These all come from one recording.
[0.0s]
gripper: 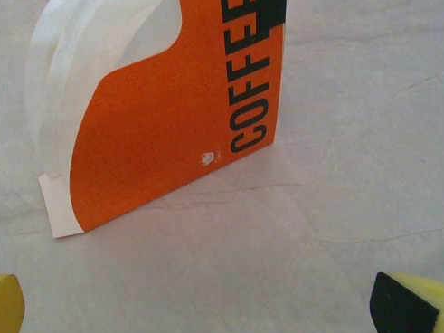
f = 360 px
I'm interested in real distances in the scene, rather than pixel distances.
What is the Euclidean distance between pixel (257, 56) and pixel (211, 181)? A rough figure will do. The distance is about 3 in.
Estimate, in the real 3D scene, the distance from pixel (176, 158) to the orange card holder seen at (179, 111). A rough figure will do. It's about 1 in.
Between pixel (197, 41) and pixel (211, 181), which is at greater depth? Pixel (211, 181) is the more distant one.
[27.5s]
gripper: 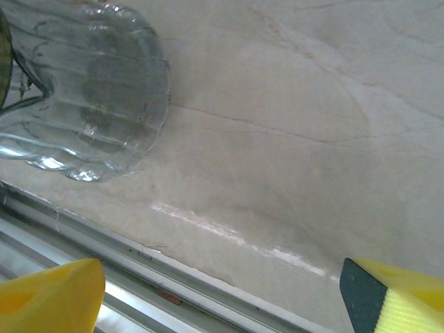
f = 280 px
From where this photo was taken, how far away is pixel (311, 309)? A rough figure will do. About 6 in.
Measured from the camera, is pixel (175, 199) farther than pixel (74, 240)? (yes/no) no
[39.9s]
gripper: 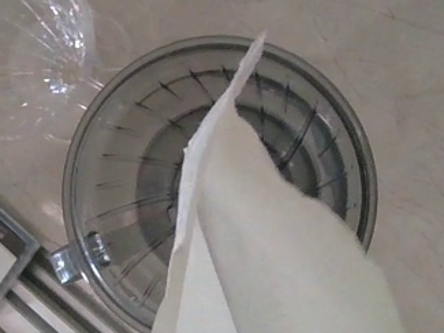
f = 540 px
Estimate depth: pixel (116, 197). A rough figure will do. That's 8 in.
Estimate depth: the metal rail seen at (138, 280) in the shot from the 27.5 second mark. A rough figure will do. Around 7 in.
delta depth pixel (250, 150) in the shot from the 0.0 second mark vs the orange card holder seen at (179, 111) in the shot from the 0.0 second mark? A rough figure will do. Something like 2 in.
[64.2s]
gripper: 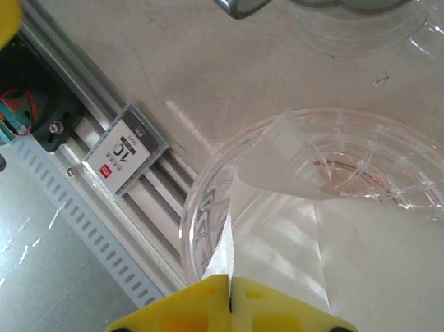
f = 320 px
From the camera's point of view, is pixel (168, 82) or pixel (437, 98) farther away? That would be pixel (168, 82).
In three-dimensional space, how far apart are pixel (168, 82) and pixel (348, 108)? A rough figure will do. ~6 in
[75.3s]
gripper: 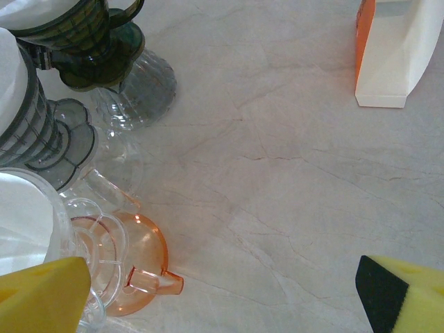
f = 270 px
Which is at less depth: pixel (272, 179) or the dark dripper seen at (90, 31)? Going with the dark dripper seen at (90, 31).
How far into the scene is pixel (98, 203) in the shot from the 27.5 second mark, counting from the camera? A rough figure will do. 8 in from the camera.
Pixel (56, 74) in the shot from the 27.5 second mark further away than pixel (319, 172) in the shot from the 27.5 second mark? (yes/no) no
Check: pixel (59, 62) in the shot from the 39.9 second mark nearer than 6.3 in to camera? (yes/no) no
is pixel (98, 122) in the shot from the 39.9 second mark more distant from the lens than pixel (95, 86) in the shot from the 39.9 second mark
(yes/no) no
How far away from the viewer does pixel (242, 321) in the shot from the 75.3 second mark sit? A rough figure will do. That's 10 in.
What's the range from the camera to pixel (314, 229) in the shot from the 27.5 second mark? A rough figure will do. 6 in.
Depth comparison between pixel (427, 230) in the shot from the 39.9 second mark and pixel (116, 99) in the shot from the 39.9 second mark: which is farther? Pixel (427, 230) in the shot from the 39.9 second mark is the farther one.
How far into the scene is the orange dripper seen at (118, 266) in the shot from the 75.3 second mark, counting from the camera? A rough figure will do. It's 8 in away.
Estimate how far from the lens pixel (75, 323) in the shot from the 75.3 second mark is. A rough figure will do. Roughly 3 in.
